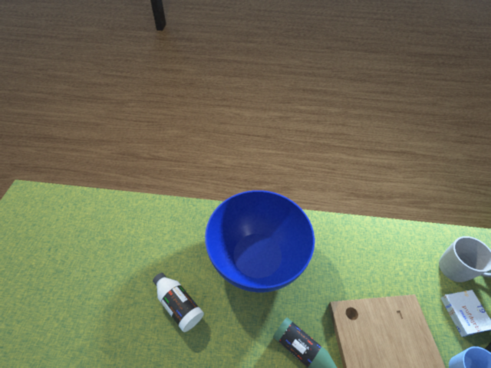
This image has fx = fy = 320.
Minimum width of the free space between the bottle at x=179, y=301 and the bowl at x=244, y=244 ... 8 cm
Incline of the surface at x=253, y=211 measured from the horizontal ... 58°
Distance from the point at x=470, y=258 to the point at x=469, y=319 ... 16 cm
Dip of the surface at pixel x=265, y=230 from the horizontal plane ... 38°
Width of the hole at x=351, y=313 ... 3 cm
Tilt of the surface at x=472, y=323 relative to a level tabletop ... 0°
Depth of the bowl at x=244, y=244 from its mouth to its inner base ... 11 cm
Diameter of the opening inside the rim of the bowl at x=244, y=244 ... 25 cm
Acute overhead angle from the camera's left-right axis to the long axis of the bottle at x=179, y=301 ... 47°
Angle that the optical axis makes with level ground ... 52°
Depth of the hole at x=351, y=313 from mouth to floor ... 2 cm
